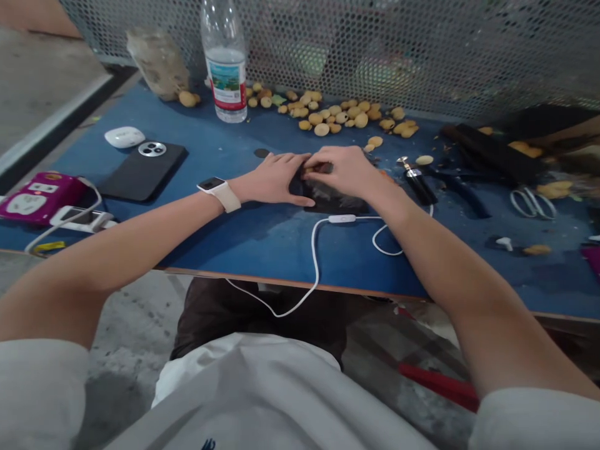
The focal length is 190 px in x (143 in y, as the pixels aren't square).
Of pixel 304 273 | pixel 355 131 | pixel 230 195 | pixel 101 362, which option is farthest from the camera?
pixel 101 362

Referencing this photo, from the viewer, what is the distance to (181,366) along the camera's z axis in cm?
36.0

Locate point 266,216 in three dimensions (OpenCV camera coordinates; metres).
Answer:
(-0.056, -0.018, 0.312)

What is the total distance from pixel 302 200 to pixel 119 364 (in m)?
1.275

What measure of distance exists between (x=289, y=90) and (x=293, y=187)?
355mm

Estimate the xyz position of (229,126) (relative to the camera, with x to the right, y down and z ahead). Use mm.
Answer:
(-150, -277, 402)

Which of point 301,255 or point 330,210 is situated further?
point 330,210

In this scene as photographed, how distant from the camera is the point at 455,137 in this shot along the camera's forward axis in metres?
0.495

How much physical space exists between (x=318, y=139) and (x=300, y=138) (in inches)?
1.56

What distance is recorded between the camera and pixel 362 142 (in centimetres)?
46.6

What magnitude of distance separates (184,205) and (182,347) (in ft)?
1.468

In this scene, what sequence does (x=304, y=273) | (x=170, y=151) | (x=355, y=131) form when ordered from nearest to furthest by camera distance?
(x=304, y=273), (x=170, y=151), (x=355, y=131)

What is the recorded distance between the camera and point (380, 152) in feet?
1.484

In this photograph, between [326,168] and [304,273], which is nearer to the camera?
[304,273]

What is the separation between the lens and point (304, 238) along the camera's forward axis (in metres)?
0.308

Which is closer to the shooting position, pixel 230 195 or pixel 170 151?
pixel 230 195

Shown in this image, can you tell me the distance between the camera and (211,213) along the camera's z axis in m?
0.248

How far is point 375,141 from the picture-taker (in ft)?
1.436

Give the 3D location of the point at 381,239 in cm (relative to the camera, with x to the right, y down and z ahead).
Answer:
(13.1, 3.2, 34.1)

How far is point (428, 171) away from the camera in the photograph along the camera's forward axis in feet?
1.465

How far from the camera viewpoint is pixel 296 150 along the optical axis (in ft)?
1.330

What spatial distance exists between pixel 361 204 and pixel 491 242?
25.0 cm

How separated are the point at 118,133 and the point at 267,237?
1.159ft
